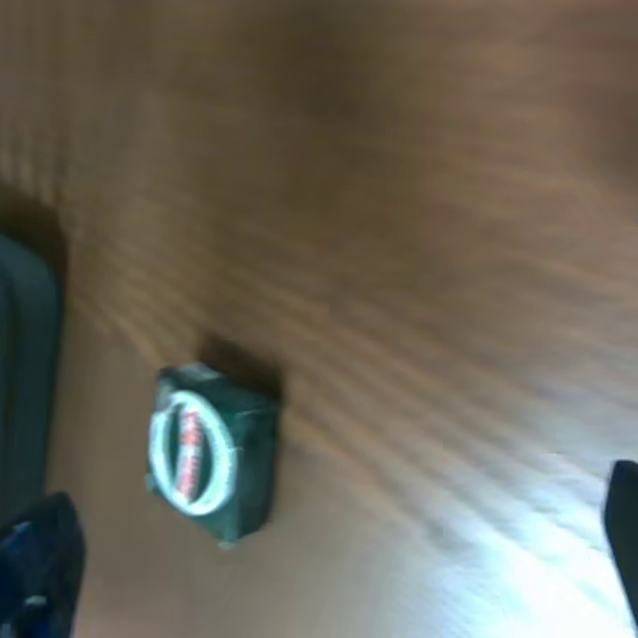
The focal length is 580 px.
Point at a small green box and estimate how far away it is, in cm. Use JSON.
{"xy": [213, 427], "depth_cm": 24.8}
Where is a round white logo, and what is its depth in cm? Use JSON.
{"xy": [194, 461], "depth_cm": 25.9}
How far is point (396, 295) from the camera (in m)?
0.213
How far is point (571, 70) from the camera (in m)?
0.168
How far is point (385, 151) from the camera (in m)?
0.212
